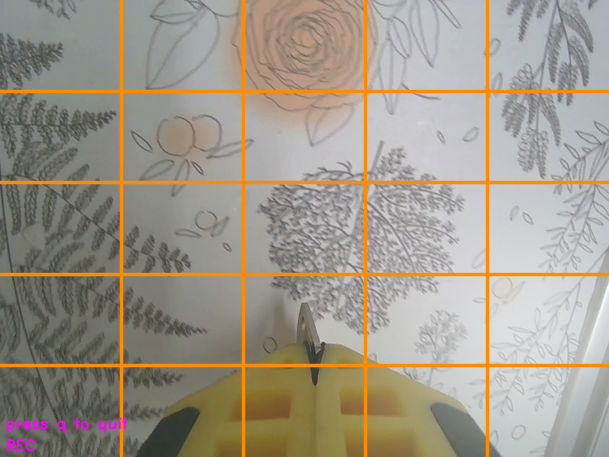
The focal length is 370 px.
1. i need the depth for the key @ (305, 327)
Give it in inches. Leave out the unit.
4.4
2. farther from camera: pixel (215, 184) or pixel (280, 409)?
pixel (215, 184)
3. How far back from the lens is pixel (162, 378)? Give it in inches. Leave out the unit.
4.6
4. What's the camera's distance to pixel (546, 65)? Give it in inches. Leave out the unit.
4.3
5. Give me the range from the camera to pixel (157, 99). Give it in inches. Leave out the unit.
3.9
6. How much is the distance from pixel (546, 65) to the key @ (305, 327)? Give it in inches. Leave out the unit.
4.2
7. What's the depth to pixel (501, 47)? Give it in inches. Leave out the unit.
4.2
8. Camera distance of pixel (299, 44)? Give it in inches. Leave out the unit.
3.9
